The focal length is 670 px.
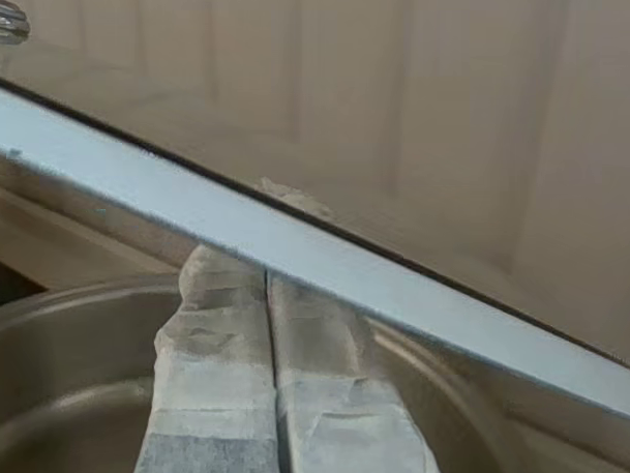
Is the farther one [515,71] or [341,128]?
[341,128]

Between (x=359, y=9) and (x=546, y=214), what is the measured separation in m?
0.148

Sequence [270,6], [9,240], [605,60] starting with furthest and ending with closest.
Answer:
[9,240]
[270,6]
[605,60]

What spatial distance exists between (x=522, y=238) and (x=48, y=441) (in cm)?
28.6

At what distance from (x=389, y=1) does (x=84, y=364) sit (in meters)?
0.260

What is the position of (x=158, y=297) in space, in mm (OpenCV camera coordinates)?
(-90, 35, 369)

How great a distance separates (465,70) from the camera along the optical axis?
356 millimetres

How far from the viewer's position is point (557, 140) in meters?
0.346

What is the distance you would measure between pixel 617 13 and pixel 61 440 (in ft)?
1.136

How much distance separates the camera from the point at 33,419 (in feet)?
1.146

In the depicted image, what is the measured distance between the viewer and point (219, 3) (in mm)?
426

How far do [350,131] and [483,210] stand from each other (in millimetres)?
92

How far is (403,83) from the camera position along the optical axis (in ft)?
1.244

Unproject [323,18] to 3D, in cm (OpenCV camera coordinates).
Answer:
(0.3, -12.6, 38.9)

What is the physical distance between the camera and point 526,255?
1.261 feet

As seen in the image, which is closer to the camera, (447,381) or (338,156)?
(447,381)

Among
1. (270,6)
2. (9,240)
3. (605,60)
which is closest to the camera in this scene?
(605,60)

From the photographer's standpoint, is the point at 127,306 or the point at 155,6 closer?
the point at 127,306

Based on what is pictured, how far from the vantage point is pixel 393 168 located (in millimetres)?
408

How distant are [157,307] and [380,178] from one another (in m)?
0.157

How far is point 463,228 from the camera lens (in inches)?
15.76

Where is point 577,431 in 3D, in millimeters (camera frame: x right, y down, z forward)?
(149, 113, 406)

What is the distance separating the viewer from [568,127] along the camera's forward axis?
13.39 inches
